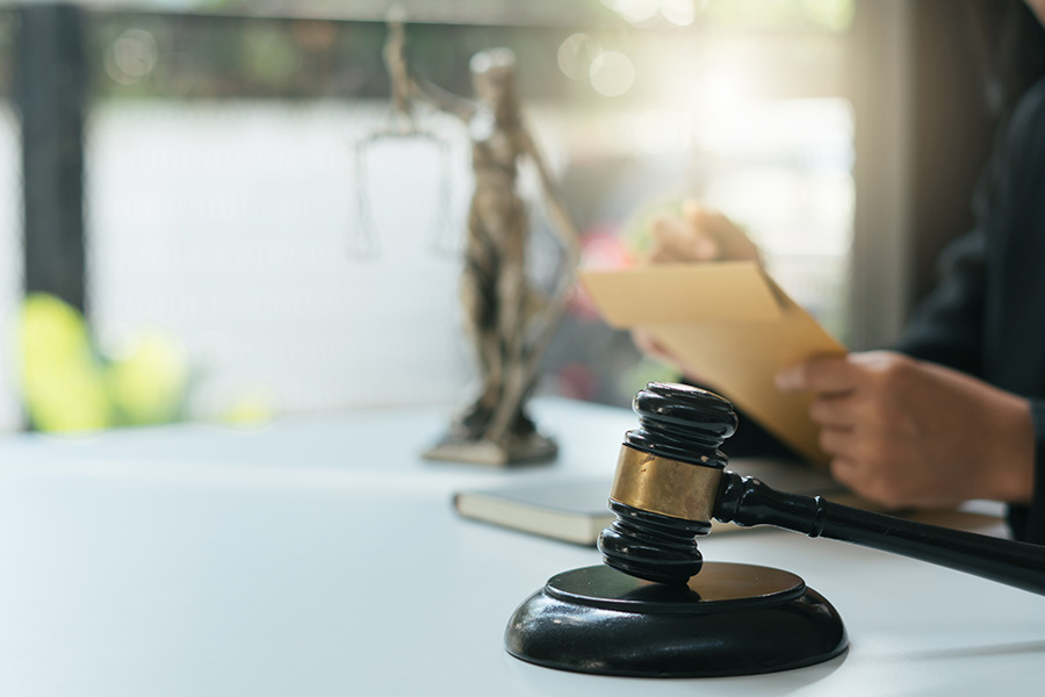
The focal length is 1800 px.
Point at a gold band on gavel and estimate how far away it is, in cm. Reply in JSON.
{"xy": [665, 486], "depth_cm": 60.3}
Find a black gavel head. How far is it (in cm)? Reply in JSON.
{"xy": [667, 482], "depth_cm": 60.3}
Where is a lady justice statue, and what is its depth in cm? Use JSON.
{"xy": [496, 258], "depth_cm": 109.6}
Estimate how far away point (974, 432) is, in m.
0.84
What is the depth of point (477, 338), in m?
1.10
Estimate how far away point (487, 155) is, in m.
1.08
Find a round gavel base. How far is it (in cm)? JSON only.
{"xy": [676, 623], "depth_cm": 59.5}
